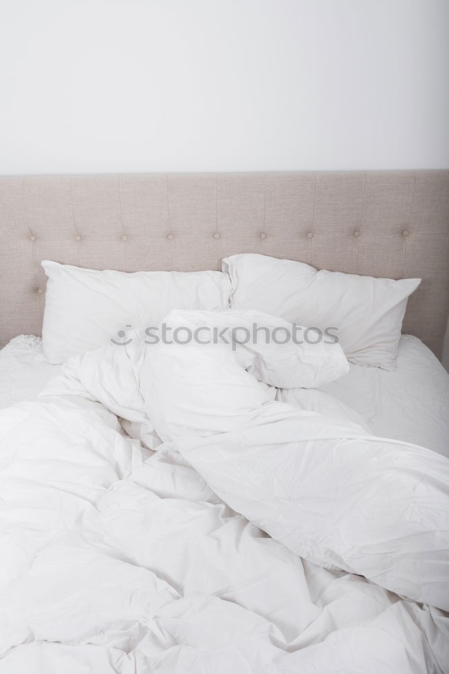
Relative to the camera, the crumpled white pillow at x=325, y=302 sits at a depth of 2.4m.
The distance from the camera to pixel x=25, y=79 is 2.4m.
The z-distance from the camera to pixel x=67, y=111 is 2.5m.
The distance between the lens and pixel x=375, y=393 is 2.3m.
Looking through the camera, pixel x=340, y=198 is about 2.5m away.
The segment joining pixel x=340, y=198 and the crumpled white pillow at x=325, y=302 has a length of 0.4m.
